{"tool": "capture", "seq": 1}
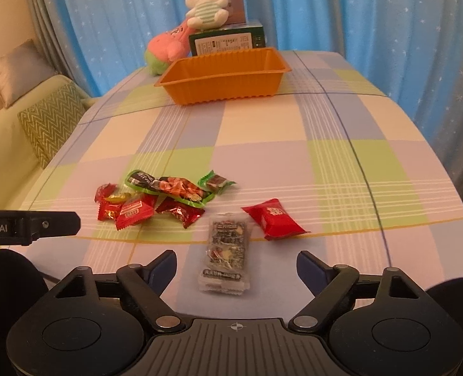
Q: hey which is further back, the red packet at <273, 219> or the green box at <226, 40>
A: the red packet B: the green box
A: B: the green box
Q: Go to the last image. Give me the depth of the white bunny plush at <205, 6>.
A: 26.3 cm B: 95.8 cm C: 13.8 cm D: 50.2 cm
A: D: 50.2 cm
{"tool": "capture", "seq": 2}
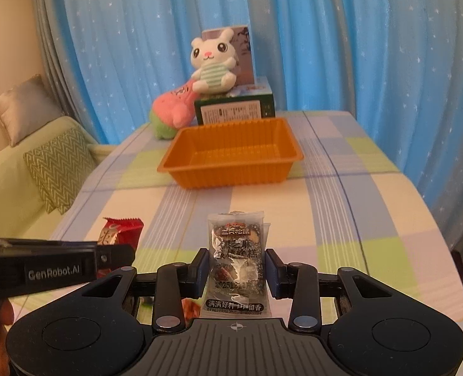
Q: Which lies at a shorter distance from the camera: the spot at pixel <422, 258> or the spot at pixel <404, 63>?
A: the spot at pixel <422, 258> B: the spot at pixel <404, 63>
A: A: the spot at pixel <422, 258>
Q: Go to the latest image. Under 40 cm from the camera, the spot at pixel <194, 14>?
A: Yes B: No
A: B: No
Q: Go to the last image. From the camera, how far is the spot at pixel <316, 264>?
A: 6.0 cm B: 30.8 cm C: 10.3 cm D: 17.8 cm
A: B: 30.8 cm
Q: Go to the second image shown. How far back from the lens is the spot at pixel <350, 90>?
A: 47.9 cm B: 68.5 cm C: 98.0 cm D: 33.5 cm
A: B: 68.5 cm
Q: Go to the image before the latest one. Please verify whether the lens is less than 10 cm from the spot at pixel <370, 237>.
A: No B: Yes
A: A: No
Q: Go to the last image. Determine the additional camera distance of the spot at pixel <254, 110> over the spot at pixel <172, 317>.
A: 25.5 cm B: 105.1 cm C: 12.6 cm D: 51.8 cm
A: D: 51.8 cm
